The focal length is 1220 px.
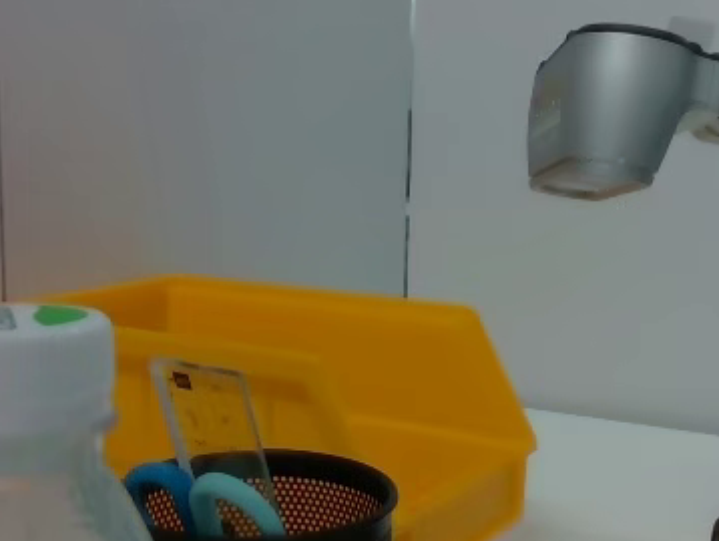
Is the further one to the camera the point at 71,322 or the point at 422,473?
the point at 422,473

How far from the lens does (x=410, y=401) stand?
58.7 centimetres

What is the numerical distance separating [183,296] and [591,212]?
334mm

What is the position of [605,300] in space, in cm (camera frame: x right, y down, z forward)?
(17.3, 2.1, 85.7)

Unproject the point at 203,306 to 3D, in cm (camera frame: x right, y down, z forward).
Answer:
(-8.1, 1.9, 63.9)

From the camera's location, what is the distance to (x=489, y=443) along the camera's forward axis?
1.843ft

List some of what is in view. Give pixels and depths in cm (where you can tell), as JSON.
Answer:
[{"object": "clear ruler", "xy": [207, 423]}, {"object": "pale grey panelled wall", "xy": [205, 47], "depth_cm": 68.2}]

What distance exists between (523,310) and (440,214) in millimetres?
94

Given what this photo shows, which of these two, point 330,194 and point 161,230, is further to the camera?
point 330,194

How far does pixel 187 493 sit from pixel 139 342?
185 millimetres

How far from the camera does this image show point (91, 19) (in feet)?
1.970

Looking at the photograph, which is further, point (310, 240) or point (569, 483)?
point (310, 240)

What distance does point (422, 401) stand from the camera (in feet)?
1.914

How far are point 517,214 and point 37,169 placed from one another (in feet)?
1.320

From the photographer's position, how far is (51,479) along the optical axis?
0.662 feet

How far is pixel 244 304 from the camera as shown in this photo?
62.6cm

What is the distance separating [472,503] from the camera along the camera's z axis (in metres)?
0.511

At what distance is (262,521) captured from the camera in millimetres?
317
